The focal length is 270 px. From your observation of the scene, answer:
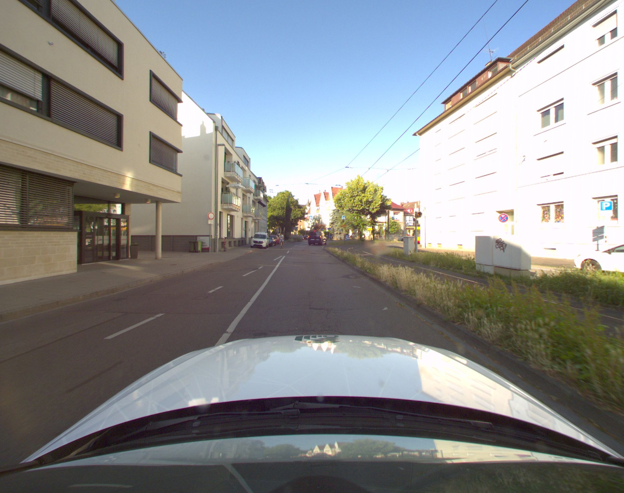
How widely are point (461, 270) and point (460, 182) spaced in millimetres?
16780

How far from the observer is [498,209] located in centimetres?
2014

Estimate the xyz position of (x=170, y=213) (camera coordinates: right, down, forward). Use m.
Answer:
(-12.06, -2.84, 22.80)

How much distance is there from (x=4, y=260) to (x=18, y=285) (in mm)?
814

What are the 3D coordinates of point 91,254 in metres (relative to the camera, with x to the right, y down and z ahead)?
(-10.57, 0.37, 12.92)

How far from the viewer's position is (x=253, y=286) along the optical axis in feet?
27.1

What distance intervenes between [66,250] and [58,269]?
2.33ft

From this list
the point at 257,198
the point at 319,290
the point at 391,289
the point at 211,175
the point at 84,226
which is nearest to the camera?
the point at 391,289

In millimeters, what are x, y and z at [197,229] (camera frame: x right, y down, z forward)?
(-9390, -1406, 21955)

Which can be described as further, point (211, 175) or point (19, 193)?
point (211, 175)

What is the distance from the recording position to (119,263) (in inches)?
536

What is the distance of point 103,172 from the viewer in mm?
10366

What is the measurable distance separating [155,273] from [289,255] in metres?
10.0

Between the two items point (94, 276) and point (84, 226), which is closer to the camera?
point (94, 276)

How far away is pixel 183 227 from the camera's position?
22.4m

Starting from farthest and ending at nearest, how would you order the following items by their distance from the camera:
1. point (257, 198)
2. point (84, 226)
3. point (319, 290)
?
point (257, 198)
point (84, 226)
point (319, 290)

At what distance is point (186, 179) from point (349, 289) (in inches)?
773

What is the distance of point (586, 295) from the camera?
248 inches

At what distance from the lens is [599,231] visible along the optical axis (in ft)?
45.6

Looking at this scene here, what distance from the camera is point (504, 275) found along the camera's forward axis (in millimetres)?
9138

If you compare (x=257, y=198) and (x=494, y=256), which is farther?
(x=257, y=198)

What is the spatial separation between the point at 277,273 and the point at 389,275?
4.62 metres

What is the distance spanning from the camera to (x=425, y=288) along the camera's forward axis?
19.5 ft
